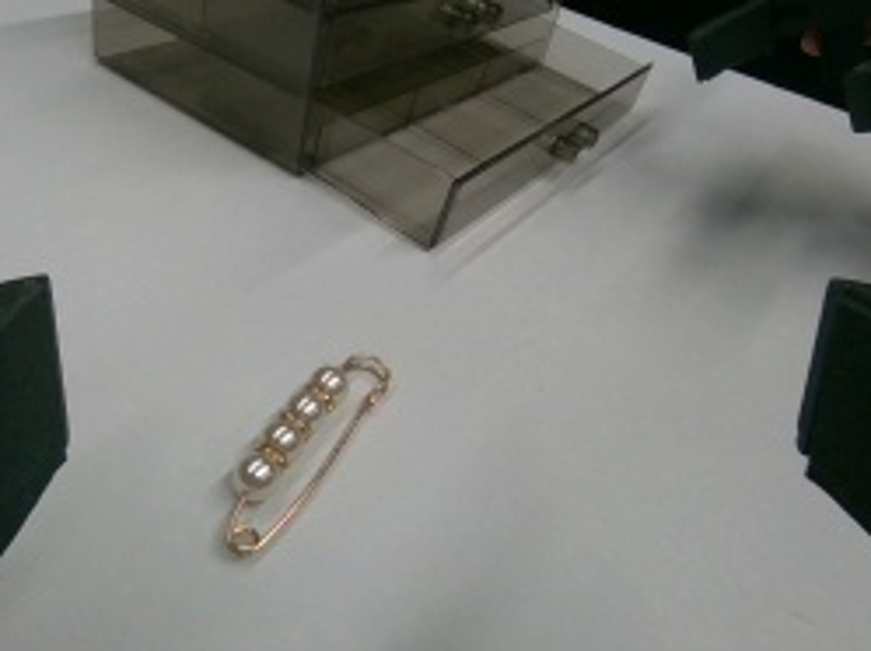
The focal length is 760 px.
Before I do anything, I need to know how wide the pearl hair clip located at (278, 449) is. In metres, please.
0.020 metres

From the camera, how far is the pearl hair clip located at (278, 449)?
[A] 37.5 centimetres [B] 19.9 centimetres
B

